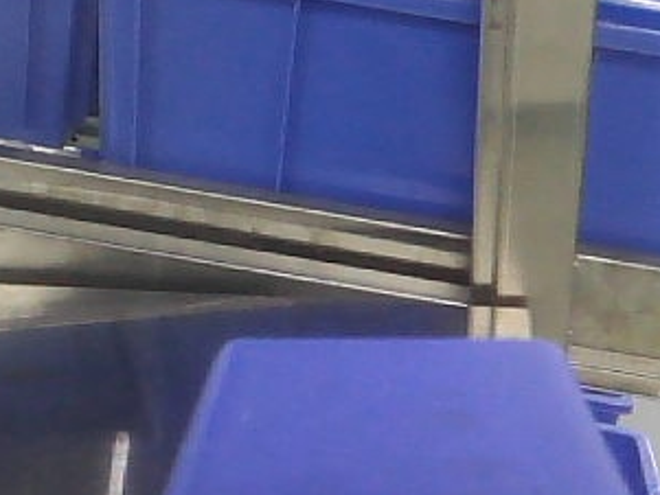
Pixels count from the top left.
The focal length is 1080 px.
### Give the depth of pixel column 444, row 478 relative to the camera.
8.9 cm

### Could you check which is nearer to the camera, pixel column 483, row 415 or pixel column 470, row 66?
pixel column 483, row 415

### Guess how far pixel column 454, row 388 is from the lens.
10.4 cm

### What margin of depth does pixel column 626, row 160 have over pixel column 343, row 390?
59.4 cm

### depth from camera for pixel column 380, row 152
72.0 cm

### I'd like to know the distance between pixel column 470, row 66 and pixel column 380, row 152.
8.2 cm

